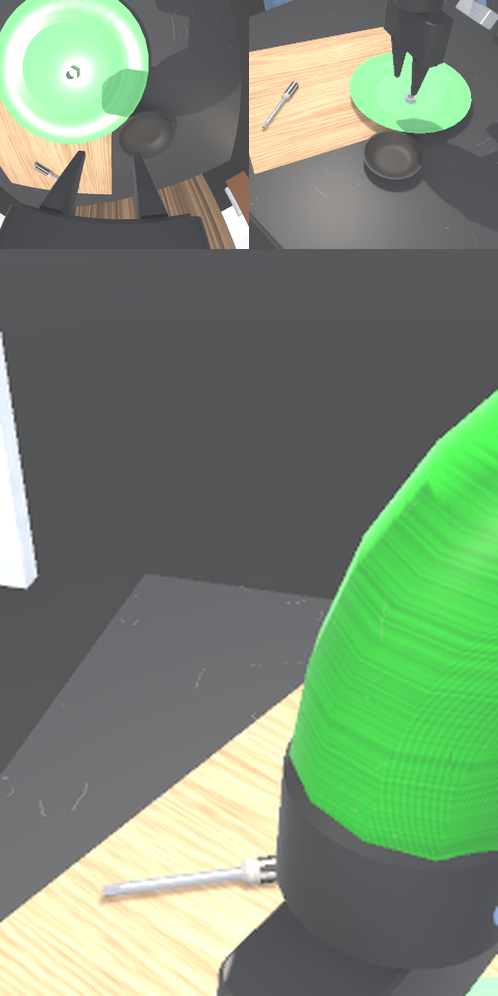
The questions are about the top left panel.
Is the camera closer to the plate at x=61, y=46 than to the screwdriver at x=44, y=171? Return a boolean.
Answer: true
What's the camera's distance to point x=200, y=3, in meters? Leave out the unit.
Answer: 0.135
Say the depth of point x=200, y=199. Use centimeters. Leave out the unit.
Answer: 56.0
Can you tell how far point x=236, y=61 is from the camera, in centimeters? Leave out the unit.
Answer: 18.5
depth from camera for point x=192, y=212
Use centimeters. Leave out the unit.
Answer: 52.4
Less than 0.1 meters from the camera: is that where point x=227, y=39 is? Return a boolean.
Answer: false
